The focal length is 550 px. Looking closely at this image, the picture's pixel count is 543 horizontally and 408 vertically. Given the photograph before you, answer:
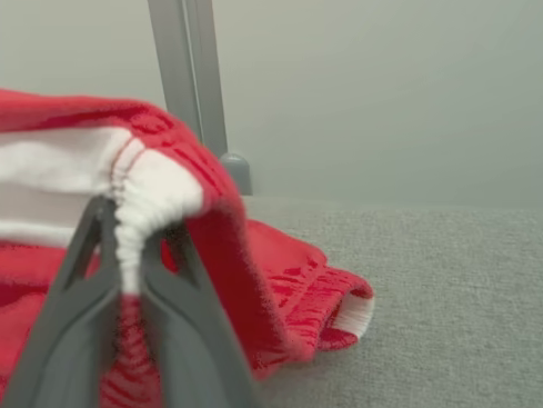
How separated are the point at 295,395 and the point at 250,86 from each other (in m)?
0.460

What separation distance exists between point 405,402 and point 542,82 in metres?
0.456

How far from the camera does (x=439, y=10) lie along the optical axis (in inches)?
22.69

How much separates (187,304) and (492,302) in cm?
24.7

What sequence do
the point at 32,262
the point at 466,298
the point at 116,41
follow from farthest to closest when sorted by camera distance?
the point at 116,41, the point at 466,298, the point at 32,262

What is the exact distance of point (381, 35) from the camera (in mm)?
597

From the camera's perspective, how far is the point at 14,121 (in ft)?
0.339

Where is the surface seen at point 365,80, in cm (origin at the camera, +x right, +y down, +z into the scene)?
(9.6, -13.2, 62.6)

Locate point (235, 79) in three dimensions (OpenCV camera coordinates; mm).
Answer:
(-40, -145, 648)

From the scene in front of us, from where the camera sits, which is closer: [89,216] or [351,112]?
[89,216]

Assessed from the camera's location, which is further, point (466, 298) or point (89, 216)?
point (466, 298)

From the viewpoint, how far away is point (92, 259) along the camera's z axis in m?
0.086

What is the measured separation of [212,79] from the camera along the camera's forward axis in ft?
2.141

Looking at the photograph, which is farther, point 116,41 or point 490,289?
point 116,41

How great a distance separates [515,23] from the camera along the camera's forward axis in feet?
1.891

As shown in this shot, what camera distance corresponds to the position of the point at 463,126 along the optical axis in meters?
0.640

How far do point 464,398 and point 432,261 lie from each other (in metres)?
0.089

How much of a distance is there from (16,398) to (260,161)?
649 mm

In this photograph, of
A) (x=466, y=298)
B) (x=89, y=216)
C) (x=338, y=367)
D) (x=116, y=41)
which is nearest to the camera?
(x=89, y=216)

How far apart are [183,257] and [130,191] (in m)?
0.015

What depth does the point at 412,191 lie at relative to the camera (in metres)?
0.690

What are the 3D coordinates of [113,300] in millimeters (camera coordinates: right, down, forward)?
(-22, 14, 77)

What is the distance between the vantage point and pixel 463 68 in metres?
0.605
